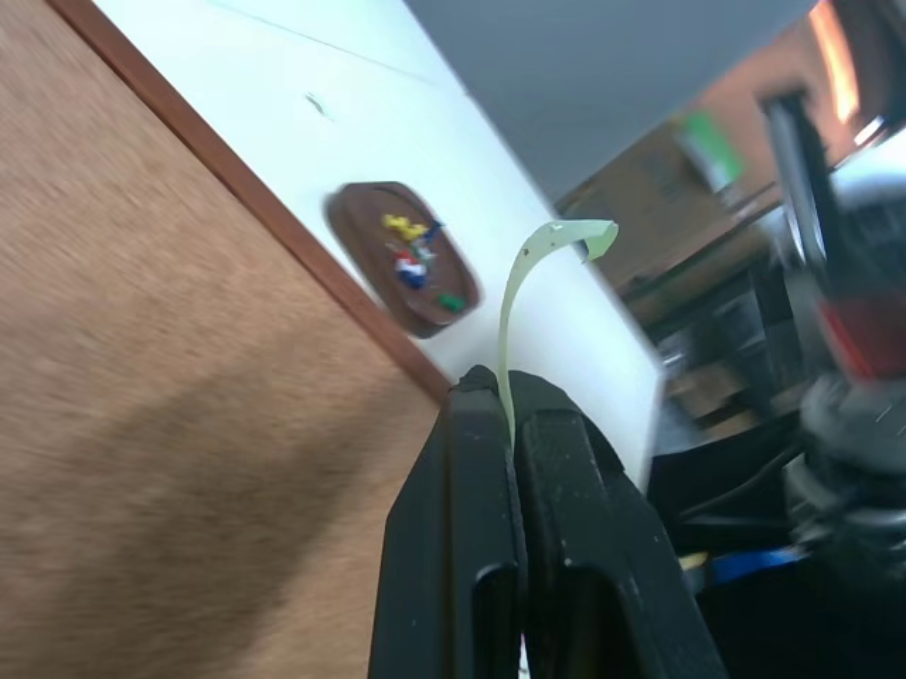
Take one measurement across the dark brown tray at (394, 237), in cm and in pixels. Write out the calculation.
Real size ~ 9.0 cm
Edge pixels: (357, 184), (453, 322)
Size in the image = sqrt((453 - 357)**2 + (322 - 184)**2) = 168 px
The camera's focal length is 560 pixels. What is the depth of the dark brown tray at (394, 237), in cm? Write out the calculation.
Depth = focal length * real size / size in the image = 560 * 9.0 / 168 = 30.0 cm
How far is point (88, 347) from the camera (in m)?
0.135
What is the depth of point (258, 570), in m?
0.138
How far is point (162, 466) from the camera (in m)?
0.133
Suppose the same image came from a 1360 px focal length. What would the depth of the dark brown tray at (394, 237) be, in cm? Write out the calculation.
Depth = focal length * real size / size in the image = 1360 * 9.0 / 168 = 72.9 cm
